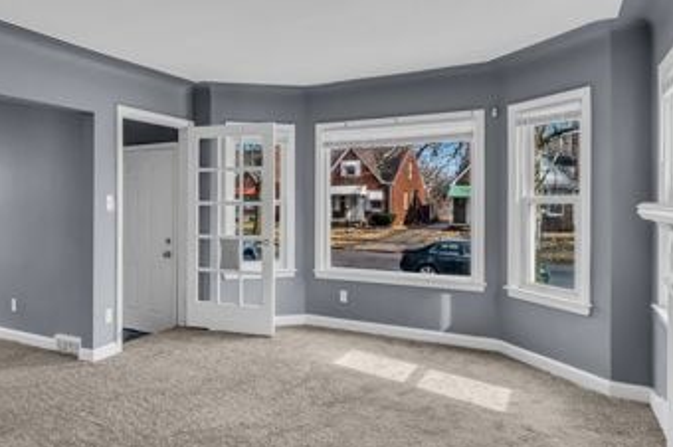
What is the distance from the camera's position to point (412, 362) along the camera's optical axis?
4.47m

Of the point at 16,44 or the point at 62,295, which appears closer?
the point at 16,44

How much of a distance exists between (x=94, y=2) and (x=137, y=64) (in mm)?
1417

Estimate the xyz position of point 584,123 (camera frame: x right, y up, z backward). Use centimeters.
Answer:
(166, 69, -401)

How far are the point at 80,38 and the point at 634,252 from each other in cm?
390

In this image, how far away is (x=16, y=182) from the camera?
465 cm

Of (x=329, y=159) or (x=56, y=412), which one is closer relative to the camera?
(x=56, y=412)

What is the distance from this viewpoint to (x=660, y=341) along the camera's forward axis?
11.6 feet

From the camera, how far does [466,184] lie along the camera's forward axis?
537 centimetres

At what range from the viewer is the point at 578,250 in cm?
410

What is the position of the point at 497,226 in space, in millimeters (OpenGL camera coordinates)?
(1311, -17, -4843)

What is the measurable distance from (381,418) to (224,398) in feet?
3.29

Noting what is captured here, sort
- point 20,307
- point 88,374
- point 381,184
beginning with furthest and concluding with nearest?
point 381,184
point 20,307
point 88,374

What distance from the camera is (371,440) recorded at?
3.06m

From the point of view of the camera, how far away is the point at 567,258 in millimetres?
4404

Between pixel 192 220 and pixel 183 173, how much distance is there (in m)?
0.48

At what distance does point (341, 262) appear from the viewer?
5845mm

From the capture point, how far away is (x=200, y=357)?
14.5 ft

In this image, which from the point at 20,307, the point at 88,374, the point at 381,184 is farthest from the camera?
the point at 381,184

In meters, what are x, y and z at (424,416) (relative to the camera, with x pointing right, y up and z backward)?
(0.50, -1.14, -3.43)

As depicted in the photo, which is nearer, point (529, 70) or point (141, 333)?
point (529, 70)

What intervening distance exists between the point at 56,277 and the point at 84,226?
625 mm

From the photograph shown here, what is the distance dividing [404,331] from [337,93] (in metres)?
2.35
